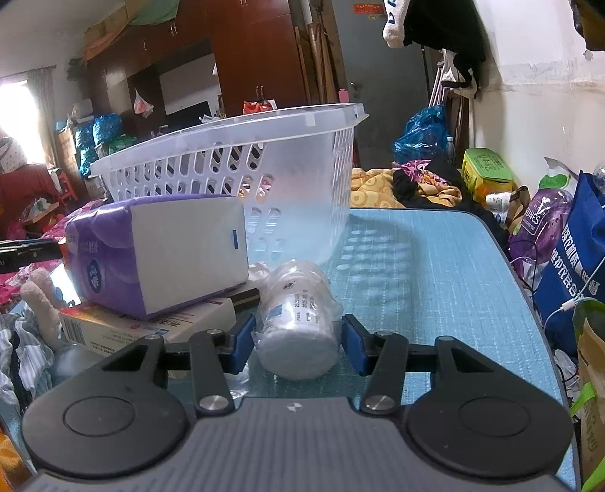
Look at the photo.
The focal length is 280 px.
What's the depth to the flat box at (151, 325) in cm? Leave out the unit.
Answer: 13.4
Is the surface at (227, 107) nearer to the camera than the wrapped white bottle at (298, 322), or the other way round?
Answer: wrapped white bottle at (298, 322)
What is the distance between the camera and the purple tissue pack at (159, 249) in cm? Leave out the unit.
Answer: 13.6
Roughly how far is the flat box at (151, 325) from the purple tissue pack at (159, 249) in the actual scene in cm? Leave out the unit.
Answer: 4.1
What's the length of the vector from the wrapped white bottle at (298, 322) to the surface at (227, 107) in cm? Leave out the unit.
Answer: 261.9
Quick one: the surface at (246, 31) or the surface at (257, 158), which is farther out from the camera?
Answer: surface at (246, 31)
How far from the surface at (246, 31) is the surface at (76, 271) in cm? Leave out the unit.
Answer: 258.2
